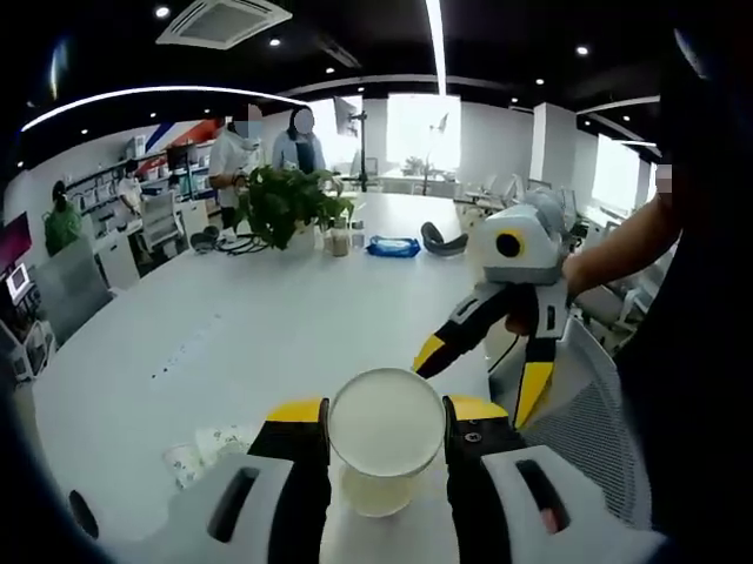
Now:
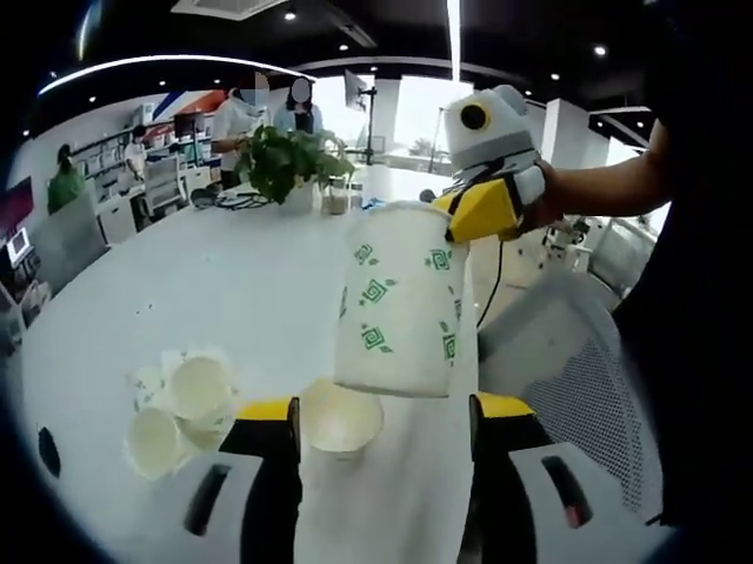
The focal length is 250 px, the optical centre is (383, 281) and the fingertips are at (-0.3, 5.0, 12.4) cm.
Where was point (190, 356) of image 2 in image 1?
[224, 436]
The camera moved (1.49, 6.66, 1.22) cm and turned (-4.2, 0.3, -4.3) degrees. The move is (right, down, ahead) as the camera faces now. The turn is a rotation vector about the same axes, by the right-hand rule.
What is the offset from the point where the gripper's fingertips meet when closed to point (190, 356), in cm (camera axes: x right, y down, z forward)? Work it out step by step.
Match in image 1: (224, 436)
Lens distortion: too large to triangulate
Depth: about 21.2 cm
Right of the camera: about -22.1 cm
Down from the camera: about 8.6 cm
Offset = (right, down, depth) - fingertips = (-22.1, 8.6, 21.2) - (-0.3, 5.0, 12.4) = (-21.8, 3.6, 8.8) cm
Between the fingers? no
